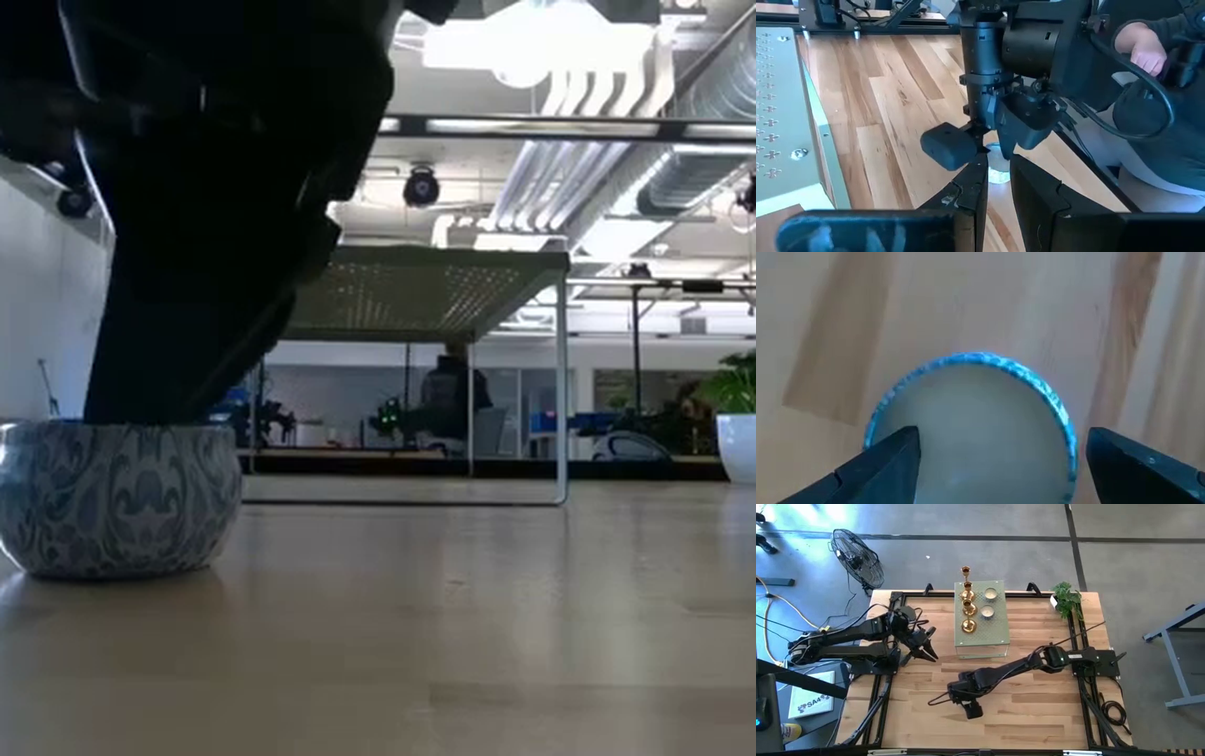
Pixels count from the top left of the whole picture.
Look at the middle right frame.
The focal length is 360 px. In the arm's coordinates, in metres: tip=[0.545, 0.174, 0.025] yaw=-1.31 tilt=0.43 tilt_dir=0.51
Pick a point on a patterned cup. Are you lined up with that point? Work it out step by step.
Patterned cup: at (972, 460)
Going straight down, the gripper lands at: (1011, 440)
Error right in the picture ≈ -0.012 m
Error up in the picture ≈ -0.006 m
Picture right, in the arm's axes = (cos(yaw), sin(yaw)) = (cos(-1.31), sin(-1.31)) = (0.258, -0.966)
Picture up, in the arm's axes = (-sin(yaw), cos(yaw)) = (0.966, 0.258)
Move = error right × picture right + error up × picture up = -0.012 × (0.258, -0.966) + (-0.006) × (0.966, 0.258) = (-0.009, 0.010) m
Target = tip + move = (0.545, 0.174) + (-0.009, 0.010) = (0.536, 0.184) m
Length of the move = √((-0.009)² + 0.010²) = 0.013 m
Lined up (within 0.02 m)? 0.013 < 0.02, so yes
